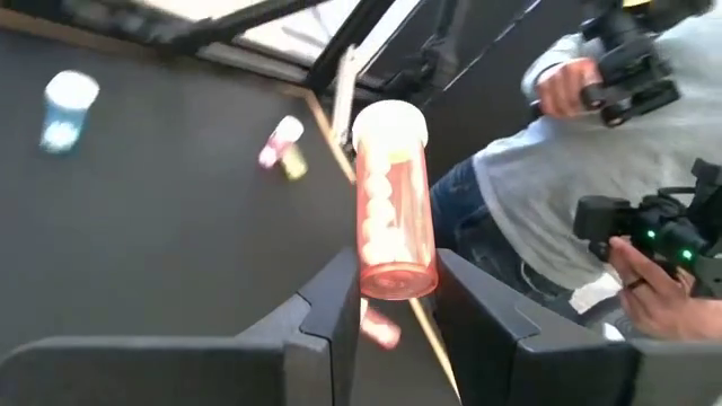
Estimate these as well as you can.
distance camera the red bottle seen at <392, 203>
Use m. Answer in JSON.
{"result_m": 0.110}

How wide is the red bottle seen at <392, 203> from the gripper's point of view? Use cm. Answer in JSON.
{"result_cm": 2.3}

